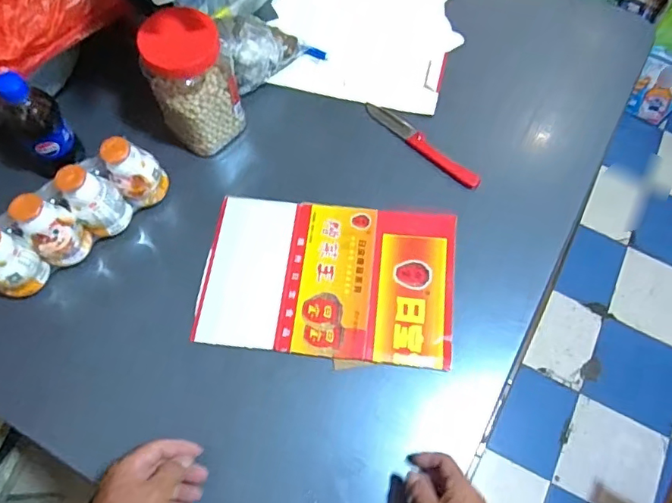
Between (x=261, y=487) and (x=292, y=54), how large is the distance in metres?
0.599

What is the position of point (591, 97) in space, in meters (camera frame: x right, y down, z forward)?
(0.921, -0.555, 1.787)

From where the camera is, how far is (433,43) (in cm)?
81.0

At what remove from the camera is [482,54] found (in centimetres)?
212.3

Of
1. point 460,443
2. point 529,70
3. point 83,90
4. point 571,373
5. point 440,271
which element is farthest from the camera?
point 529,70

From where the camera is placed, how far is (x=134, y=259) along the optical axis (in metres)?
0.651

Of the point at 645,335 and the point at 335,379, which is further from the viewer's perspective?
the point at 645,335

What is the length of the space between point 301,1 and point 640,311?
1.238 metres

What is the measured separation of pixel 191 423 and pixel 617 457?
119.5 centimetres

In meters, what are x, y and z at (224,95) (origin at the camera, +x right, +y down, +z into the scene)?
(-0.147, -0.204, 0.660)

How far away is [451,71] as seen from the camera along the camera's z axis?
2.166 metres

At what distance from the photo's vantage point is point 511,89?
203.0cm

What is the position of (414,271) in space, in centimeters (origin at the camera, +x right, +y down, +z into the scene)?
(10.1, 2.6, 64.0)

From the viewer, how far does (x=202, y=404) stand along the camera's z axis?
0.570 m

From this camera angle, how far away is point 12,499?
3.773 ft

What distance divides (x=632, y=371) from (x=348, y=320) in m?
1.143

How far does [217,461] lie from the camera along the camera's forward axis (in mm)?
553

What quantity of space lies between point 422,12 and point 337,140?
267mm

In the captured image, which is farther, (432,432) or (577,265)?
(577,265)

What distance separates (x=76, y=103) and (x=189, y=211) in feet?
0.820

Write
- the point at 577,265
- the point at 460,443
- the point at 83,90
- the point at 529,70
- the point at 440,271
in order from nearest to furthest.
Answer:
the point at 460,443 → the point at 440,271 → the point at 83,90 → the point at 577,265 → the point at 529,70

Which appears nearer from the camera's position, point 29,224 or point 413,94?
point 29,224

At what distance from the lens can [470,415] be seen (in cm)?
58.6
